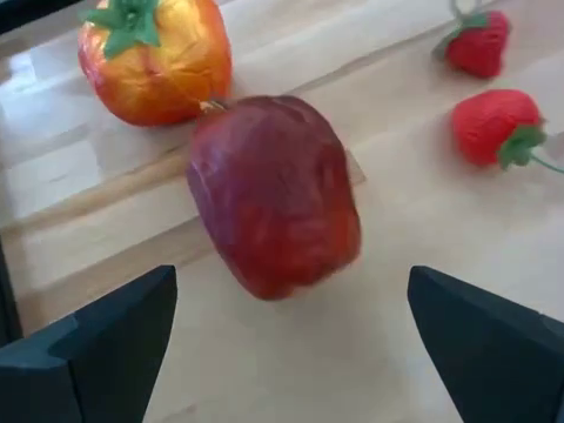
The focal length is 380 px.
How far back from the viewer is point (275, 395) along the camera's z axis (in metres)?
0.18

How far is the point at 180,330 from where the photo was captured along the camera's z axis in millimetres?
187

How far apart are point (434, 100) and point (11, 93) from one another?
262 mm

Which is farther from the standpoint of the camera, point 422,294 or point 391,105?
point 391,105

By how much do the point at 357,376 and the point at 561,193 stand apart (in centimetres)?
14.2

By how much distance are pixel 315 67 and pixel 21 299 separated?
0.696ft

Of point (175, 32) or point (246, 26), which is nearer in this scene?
point (175, 32)

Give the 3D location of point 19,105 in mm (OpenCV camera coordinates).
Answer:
(-167, -68, 230)

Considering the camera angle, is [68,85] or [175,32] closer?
[175,32]

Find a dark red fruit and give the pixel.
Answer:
(274,193)

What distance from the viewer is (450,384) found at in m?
0.09

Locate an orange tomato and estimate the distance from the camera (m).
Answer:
[154, 59], 0.180 m

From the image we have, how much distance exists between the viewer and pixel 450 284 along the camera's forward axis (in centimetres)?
9.2

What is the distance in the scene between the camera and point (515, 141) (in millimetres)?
192

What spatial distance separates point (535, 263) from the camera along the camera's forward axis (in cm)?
19.4

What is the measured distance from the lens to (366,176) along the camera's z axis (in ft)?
0.69

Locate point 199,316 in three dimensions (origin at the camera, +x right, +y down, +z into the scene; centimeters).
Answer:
(-4.2, 5.3, 18.9)

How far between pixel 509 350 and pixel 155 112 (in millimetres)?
183

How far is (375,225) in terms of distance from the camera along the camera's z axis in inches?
7.96
